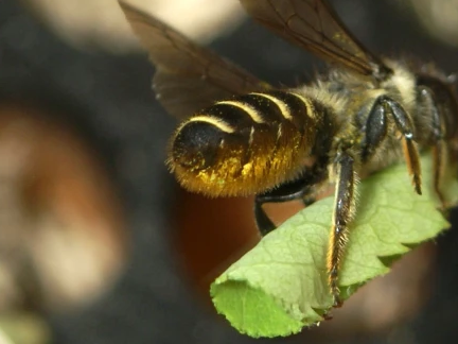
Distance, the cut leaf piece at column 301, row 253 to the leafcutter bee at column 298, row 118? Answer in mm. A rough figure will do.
8 mm

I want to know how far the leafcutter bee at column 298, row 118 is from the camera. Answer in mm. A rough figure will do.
64 mm

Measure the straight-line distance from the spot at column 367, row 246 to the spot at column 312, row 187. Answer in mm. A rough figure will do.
8 mm

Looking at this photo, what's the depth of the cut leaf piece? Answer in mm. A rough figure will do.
59 mm

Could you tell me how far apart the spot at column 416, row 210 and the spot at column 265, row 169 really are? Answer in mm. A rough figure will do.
6 mm

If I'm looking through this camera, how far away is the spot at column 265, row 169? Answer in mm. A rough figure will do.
62 mm

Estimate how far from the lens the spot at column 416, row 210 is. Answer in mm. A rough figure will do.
61 mm

